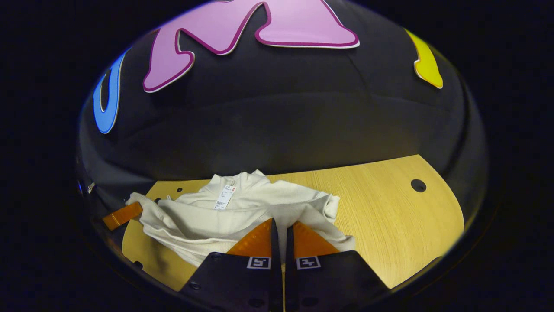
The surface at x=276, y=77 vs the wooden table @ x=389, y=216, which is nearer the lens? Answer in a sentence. From the camera's viewpoint, the closer of the surface at x=276, y=77 and the wooden table @ x=389, y=216 is the surface at x=276, y=77.
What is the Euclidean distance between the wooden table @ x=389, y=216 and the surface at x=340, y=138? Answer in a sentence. Taking depth into account, the wooden table @ x=389, y=216 and the surface at x=340, y=138 are 23.2 centimetres apart.
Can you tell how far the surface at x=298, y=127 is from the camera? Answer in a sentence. The range from the camera to the surface at x=298, y=127 is 25.4 centimetres.
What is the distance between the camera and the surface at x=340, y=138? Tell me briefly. The depth of the surface at x=340, y=138 is 28.0 centimetres.
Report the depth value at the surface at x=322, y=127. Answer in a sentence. From where the picture was taken, the surface at x=322, y=127 is about 25.5 centimetres away.
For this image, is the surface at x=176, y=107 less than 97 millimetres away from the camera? Nope
